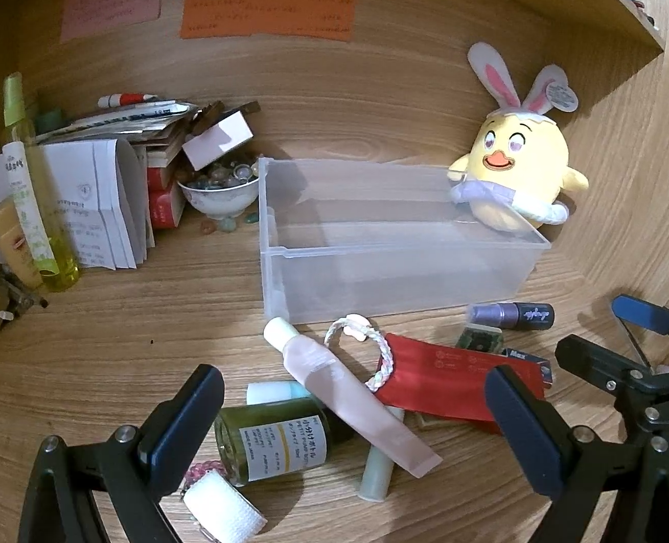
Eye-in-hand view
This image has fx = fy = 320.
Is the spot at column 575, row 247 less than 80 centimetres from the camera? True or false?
True.

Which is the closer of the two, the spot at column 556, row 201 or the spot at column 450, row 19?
The spot at column 450, row 19.

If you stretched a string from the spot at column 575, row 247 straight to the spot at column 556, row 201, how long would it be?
7.7 centimetres.

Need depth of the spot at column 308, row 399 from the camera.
16.1 centimetres.

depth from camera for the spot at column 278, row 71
32.2 centimetres.

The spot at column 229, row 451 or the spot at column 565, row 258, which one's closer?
The spot at column 229, row 451.

